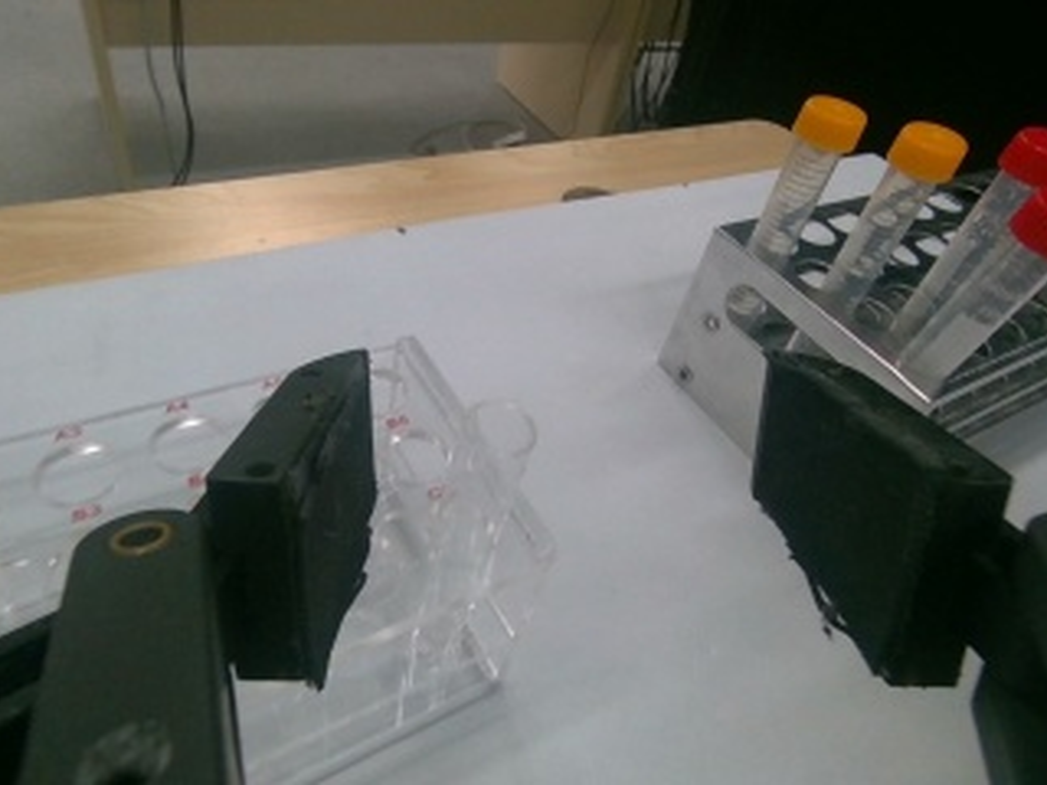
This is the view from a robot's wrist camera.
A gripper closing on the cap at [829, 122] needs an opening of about 2.2 cm.
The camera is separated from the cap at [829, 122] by 23.4 cm.
